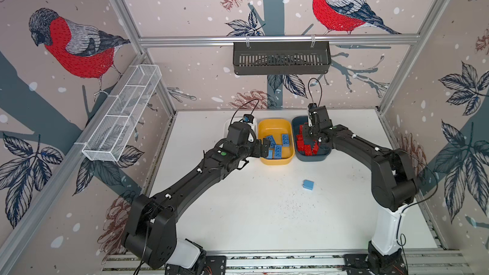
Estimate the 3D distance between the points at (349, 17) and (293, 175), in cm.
70.9
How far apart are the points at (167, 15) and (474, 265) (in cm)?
145.6
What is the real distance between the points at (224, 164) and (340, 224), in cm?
54.5
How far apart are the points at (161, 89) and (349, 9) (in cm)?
95.2
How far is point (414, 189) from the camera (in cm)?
53.6
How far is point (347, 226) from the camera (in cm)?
83.9
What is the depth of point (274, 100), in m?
1.24
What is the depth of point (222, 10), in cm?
88.4
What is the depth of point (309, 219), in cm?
85.5
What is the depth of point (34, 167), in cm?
54.5
